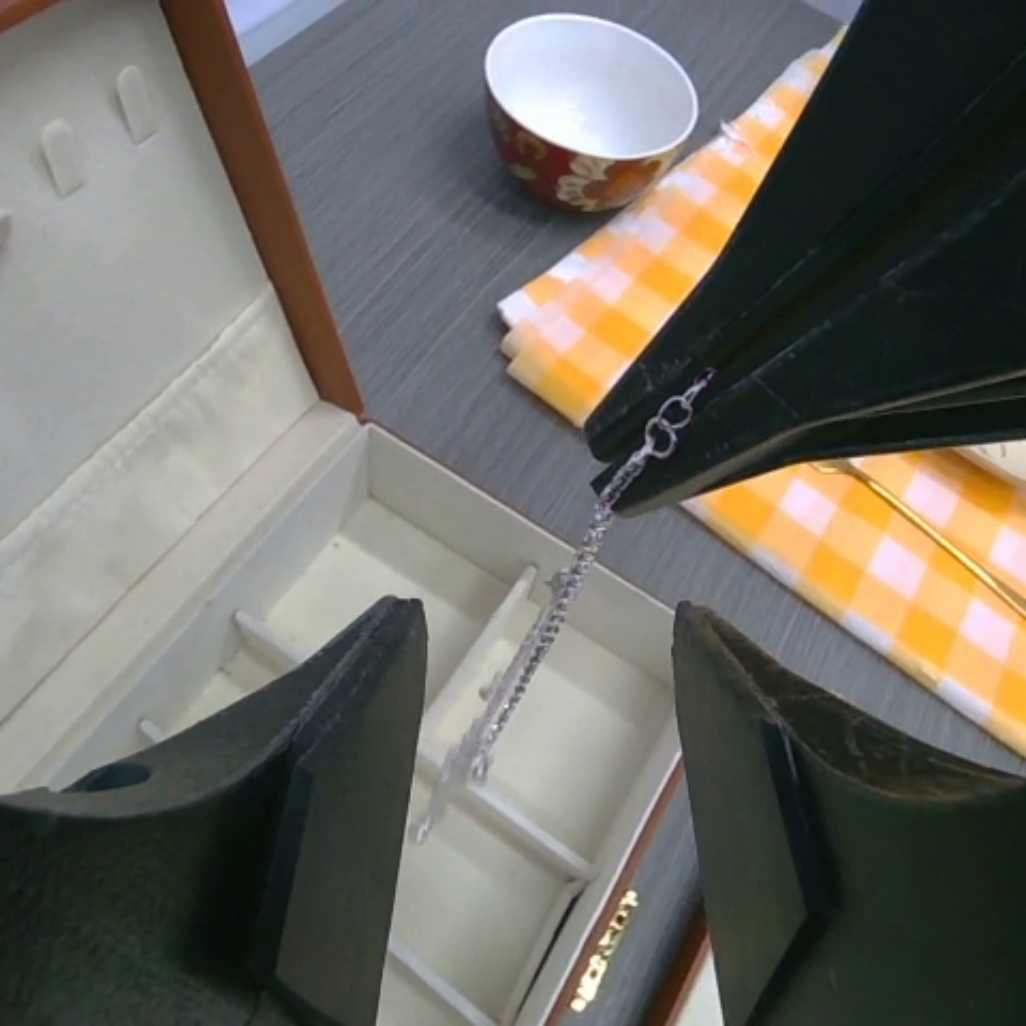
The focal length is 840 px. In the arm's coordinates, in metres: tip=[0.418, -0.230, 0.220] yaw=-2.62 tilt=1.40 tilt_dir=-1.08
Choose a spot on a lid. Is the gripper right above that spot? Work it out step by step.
Lid: pixel (101, 289)
Going straight down, the gripper lands at: (471, 813)
Gap right in the picture ≈ -0.116 m
Gap up in the picture ≈ 0.108 m
Picture right, in the arm's axes = (cos(yaw), sin(yaw)) = (cos(-2.62), sin(-2.62)) = (-0.867, -0.498)
Picture up, in the arm's axes = (-sin(yaw), cos(yaw)) = (0.498, -0.867)
Move = gap right × picture right + gap up × picture up = -0.116 × (-0.867, -0.498) + 0.108 × (0.498, -0.867) = (0.154, -0.036) m
New position = tip + move = (0.418, -0.230) + (0.154, -0.036) = (0.572, -0.266) m
Length of the move = √(0.154² + (-0.036)²) = 0.158 m
Lined up (within 0.02 m)? 0.158 ≥ 0.02, so no
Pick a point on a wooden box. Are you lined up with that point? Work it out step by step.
Wooden box: pixel (144, 501)
Going straight down, the gripper lands at: (471, 813)
Gap right in the picture ≈ -0.115 m
Gap up in the picture ≈ 0.080 m
Picture right, in the arm's axes = (cos(yaw), sin(yaw)) = (cos(-2.62), sin(-2.62)) = (-0.867, -0.498)
Picture up, in the arm's axes = (-sin(yaw), cos(yaw)) = (0.498, -0.867)
Move = gap right × picture right + gap up × picture up = -0.115 × (-0.867, -0.498) + 0.080 × (0.498, -0.867) = (0.140, -0.012) m
New position = tip + move = (0.418, -0.230) + (0.140, -0.012) = (0.558, -0.242) m
Length of the move = √(0.140² + (-0.012)²) = 0.141 m
Lined up (within 0.02 m)? 0.141 ≥ 0.02, so no
